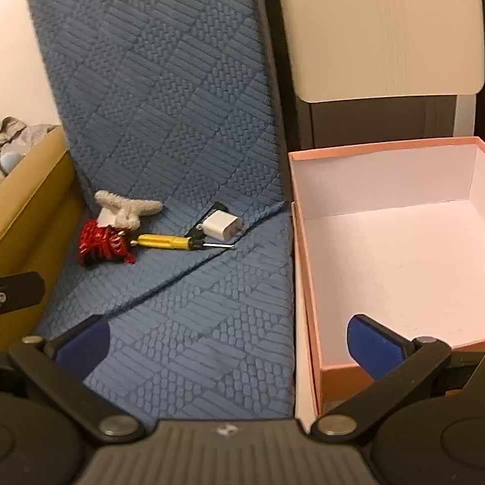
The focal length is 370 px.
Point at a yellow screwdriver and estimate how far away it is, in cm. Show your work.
Position in the image: (157, 241)
Edge pixels: (134, 239), (230, 247)
Apparent size = sqrt((230 - 134)^2 + (247 - 239)^2) = 96 px
Real size ≈ 14.9 cm
Depth = focal length * real size / apparent size = 370 * 14.9 / 96 = 57.4 cm
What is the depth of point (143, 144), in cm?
55.7
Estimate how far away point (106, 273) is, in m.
0.538
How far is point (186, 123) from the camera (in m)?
0.531
